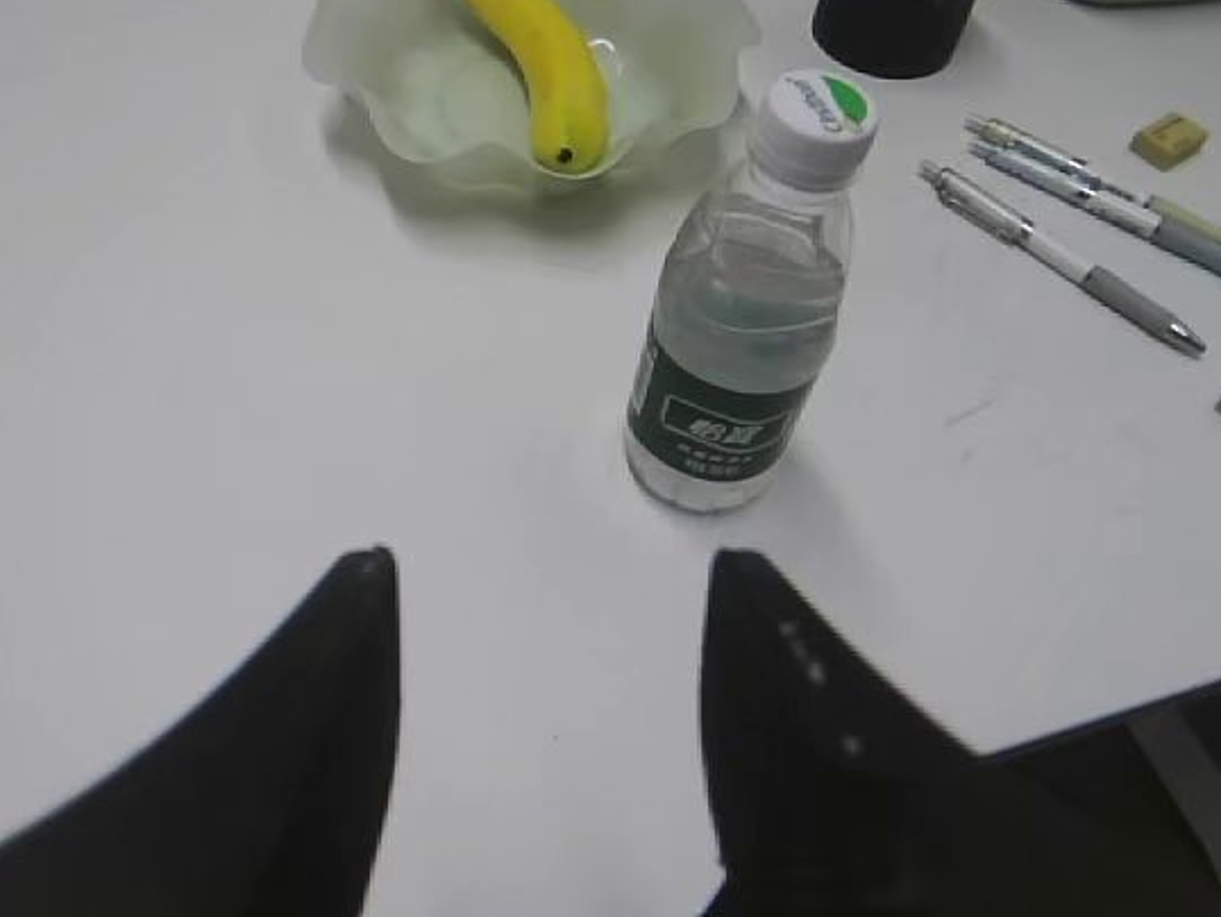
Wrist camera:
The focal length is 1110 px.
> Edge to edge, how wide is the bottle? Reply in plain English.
A grasp on the bottle requires a jaw opening of about 5.5 cm.
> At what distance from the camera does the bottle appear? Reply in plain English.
In camera coordinates, the bottle has a depth of 32.9 cm.
